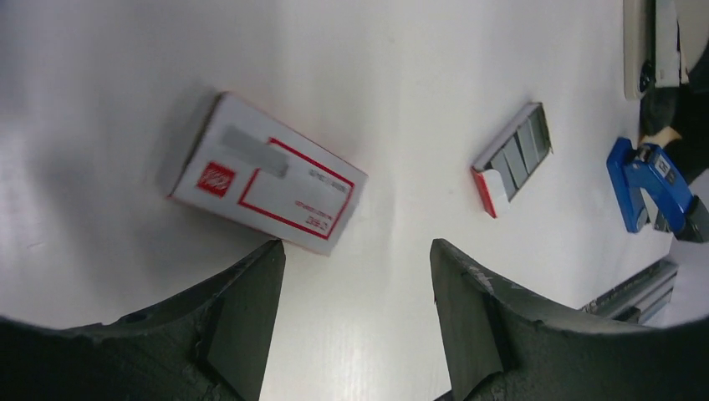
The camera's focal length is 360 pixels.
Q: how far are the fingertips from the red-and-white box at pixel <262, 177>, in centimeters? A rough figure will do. 5 centimeters
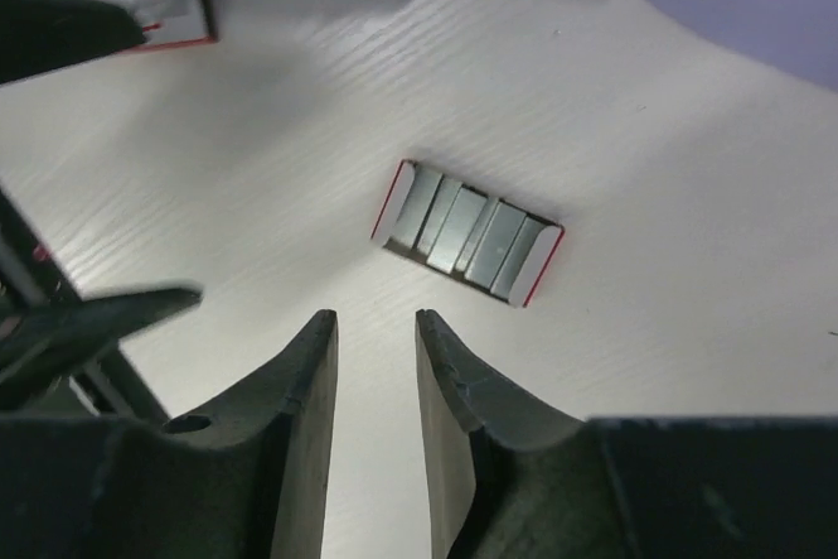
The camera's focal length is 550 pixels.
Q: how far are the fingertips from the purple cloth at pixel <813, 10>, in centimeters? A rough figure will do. 17 centimeters
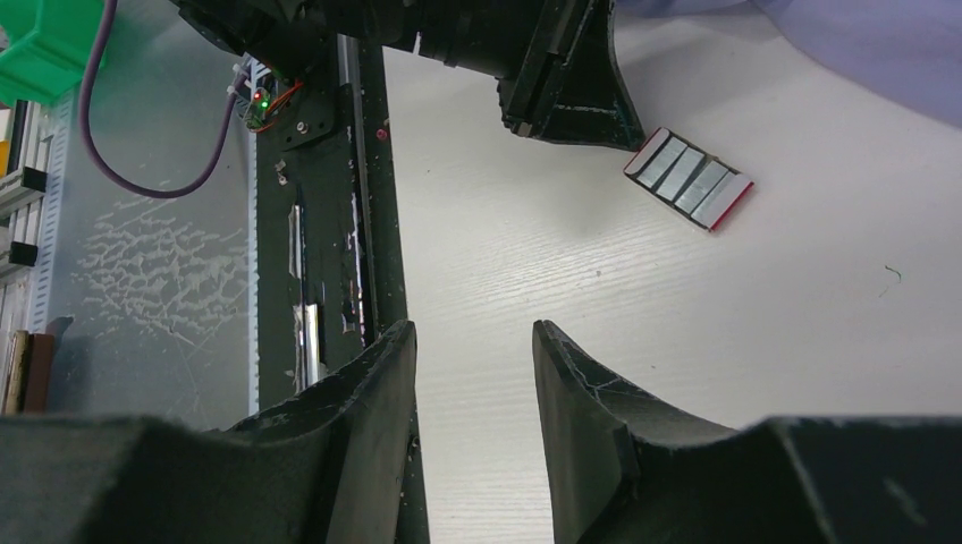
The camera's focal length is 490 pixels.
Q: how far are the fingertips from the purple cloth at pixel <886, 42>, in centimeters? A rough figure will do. 29 centimeters
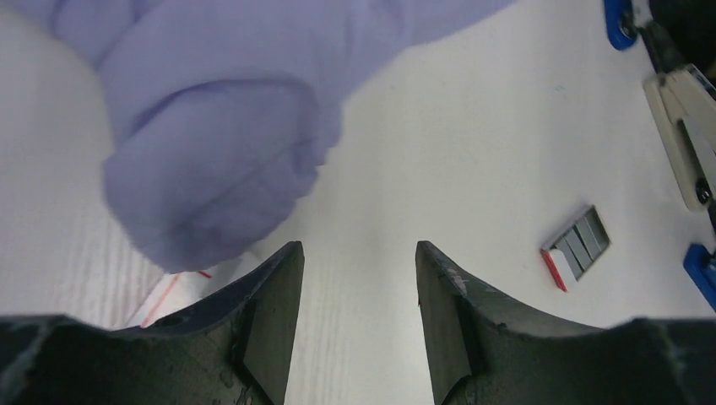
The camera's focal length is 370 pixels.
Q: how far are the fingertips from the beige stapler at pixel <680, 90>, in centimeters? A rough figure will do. 39 centimeters
